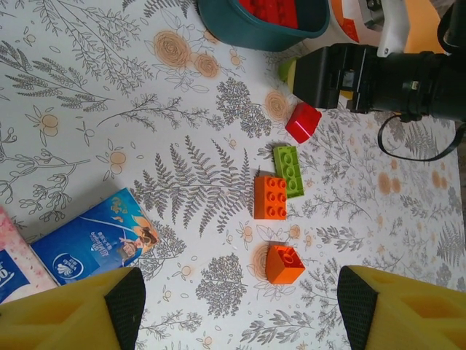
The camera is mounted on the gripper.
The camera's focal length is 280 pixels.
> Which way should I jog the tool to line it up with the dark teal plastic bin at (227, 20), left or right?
left
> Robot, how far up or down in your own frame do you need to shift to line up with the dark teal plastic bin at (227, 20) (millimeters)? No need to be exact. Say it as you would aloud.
eighty-nine millimetres up
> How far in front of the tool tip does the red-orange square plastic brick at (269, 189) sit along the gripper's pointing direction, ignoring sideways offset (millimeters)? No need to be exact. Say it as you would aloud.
two hundred nine millimetres
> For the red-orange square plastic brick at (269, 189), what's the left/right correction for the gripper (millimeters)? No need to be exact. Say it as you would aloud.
thirty-six millimetres right
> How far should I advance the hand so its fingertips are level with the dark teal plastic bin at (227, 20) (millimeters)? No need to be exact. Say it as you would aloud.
two hundred sixty-one millimetres
